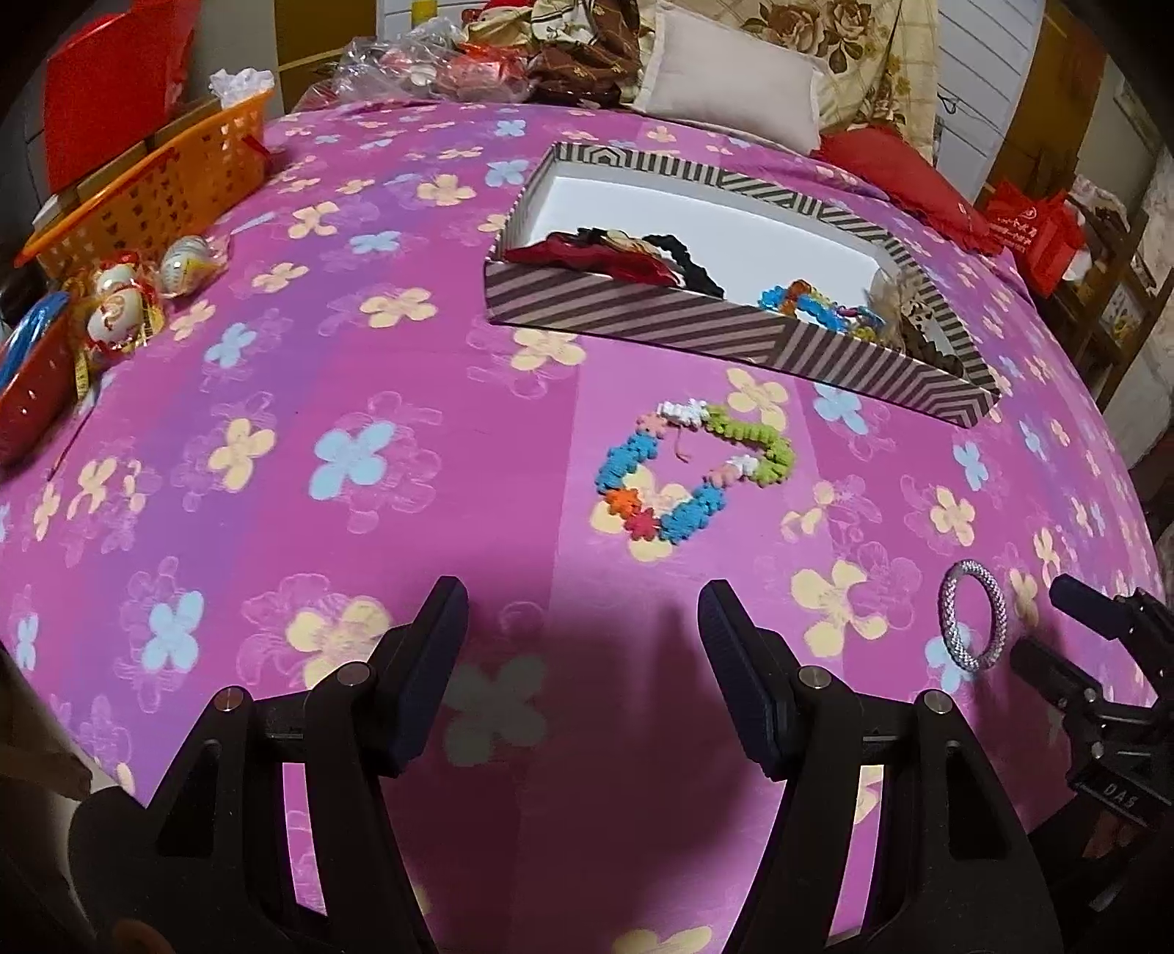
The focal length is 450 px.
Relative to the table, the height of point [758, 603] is 0.0 cm.
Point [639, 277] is 4.0 cm above the table.
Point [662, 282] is 4.1 cm above the table.
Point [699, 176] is 2.5 cm above the table.
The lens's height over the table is 14.8 cm.
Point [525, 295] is 2.1 cm above the table.
